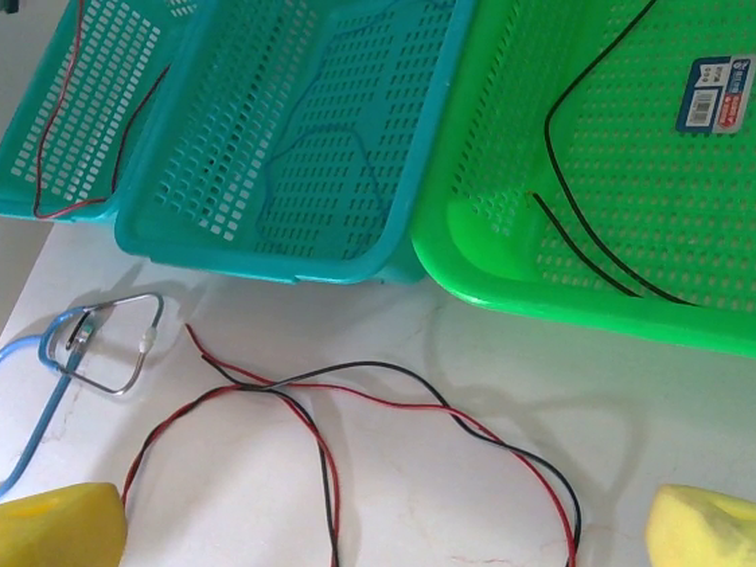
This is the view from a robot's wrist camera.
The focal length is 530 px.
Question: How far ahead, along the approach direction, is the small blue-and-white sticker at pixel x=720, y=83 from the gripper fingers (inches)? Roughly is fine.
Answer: approx. 11 in

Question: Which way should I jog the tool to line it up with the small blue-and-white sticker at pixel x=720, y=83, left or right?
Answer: right

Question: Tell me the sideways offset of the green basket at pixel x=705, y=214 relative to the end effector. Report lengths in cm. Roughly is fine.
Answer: 19 cm to the right

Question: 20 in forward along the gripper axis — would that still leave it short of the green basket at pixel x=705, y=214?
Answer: no

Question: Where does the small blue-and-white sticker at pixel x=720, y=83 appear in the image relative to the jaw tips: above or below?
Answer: above

